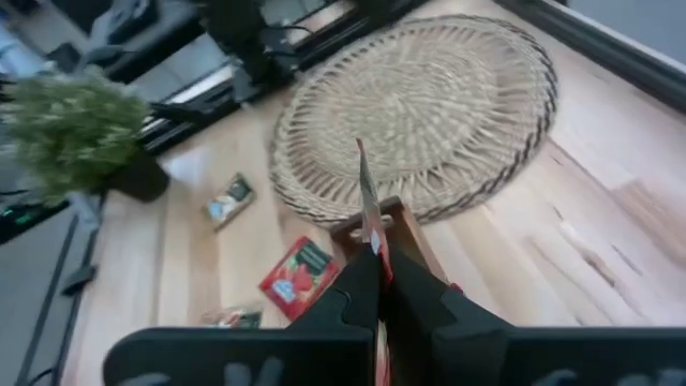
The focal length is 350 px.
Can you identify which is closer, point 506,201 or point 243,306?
point 506,201

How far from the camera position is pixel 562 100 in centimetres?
36.6

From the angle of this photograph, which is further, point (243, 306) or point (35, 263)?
point (35, 263)

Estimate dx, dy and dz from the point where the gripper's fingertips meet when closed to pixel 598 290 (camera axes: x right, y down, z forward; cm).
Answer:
(18.2, 5.3, 15.2)

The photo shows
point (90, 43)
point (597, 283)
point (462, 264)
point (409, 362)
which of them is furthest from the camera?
point (90, 43)

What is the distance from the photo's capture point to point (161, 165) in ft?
1.869

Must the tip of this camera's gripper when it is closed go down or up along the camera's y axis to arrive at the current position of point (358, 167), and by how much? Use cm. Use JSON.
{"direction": "up", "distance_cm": 5.2}

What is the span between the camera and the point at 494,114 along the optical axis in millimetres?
384

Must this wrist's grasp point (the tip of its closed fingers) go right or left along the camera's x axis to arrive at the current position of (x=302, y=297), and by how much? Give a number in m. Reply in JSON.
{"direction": "left", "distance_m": 0.053}

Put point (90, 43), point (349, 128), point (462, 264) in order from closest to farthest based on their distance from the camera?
point (462, 264) < point (349, 128) < point (90, 43)

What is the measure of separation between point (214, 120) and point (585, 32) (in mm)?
557

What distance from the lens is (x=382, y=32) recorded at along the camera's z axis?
1.869 ft

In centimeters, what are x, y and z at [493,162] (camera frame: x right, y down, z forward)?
(15.1, -3.4, 35.2)

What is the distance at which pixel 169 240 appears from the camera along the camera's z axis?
489mm

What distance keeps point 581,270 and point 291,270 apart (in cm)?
26.7

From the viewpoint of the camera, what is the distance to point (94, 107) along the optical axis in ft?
1.414

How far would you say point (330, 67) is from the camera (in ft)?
1.879

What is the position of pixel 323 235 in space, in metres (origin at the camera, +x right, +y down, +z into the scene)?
(-0.024, 0.044, 0.392)

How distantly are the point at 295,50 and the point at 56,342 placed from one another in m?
0.559

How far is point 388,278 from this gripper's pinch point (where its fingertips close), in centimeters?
2.4

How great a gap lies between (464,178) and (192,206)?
0.383m

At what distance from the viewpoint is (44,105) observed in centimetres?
41.2

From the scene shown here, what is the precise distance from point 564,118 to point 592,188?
88mm

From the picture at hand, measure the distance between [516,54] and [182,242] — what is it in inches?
19.51

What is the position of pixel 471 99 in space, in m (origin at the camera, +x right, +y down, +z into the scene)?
(0.150, -0.114, 0.410)

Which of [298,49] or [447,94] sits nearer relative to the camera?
[447,94]

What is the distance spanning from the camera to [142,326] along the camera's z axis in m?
0.418
